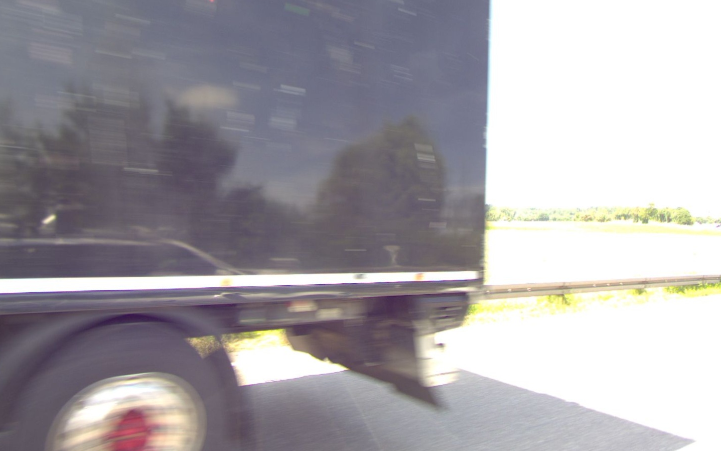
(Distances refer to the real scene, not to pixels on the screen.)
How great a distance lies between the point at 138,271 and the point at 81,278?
0.80 feet

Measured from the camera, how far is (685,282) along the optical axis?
1610 centimetres

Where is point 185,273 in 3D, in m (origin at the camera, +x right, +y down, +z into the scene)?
(-0.85, 0.22, 2.33)

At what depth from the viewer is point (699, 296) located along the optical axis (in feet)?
45.9

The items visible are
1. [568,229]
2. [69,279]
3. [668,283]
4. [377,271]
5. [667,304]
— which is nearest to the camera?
[69,279]

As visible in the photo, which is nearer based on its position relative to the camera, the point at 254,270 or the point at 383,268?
the point at 254,270

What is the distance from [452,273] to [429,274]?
208 millimetres

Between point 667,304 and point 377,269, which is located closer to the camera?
point 377,269

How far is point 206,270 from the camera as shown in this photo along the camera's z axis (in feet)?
7.97

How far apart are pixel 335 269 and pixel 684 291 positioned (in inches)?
621

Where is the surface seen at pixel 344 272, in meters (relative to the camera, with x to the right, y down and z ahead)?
(-0.10, 0.27, 2.92)

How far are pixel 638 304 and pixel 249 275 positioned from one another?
11820 mm

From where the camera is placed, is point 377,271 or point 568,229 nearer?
point 377,271

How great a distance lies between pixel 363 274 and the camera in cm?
301

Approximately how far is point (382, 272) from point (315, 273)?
0.49 metres

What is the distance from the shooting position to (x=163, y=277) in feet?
7.42

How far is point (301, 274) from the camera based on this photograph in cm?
274

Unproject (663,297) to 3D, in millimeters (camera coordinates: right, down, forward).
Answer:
(7890, 1826, 13619)

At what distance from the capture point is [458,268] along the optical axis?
353cm

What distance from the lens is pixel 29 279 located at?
6.19ft

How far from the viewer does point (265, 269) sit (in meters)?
2.62

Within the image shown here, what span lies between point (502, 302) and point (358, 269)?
80.6 inches

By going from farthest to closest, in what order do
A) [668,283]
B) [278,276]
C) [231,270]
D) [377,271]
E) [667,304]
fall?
[668,283] → [667,304] → [377,271] → [278,276] → [231,270]
